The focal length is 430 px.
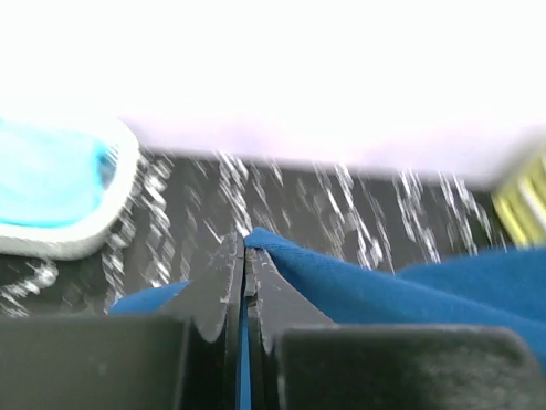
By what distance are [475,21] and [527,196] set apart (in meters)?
0.353

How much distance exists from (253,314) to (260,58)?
1.965ft

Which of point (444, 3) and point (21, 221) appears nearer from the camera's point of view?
point (21, 221)

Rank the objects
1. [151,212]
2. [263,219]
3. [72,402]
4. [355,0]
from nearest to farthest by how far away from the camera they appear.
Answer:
1. [72,402]
2. [355,0]
3. [151,212]
4. [263,219]

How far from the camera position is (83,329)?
0.034 meters

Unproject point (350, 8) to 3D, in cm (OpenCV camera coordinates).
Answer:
(10.7, -27.1, 59.0)

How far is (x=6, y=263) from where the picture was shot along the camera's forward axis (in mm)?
557

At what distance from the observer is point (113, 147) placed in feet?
2.197

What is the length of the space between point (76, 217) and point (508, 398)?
1.932 feet

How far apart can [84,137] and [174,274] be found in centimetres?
25.3

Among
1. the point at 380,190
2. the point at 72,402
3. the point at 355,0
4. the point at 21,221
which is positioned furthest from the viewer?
the point at 380,190

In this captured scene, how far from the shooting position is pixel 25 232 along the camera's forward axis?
1.646ft

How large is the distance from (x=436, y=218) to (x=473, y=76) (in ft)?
0.856

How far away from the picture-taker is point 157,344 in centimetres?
3.4

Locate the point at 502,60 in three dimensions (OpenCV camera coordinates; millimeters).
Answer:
(358, -226, 680)

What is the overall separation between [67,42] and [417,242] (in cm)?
64.0

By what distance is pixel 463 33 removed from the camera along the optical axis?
0.637 m

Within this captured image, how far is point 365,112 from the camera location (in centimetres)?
73.3

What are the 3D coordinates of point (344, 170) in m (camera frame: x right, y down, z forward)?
(0.136, -0.066, 0.837)

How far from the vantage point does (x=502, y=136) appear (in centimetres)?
80.8

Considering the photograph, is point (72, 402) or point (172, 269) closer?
point (72, 402)

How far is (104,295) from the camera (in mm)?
563

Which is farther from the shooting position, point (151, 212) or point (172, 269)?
point (151, 212)
